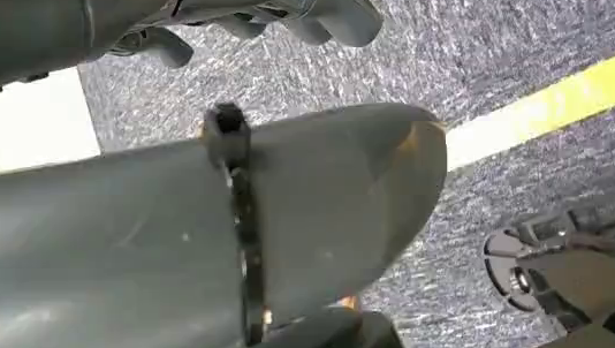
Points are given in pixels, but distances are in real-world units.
How far do you reckon pixel 151,84 is from pixel 462,16? No need to be exact.
590 mm.
I'd like the distance from the camera to pixel 458,212. No need to be exact.
604 mm.
Judging by depth only, is pixel 151,84 nearer to the viewer than pixel 528,35? Answer yes or no.
No.
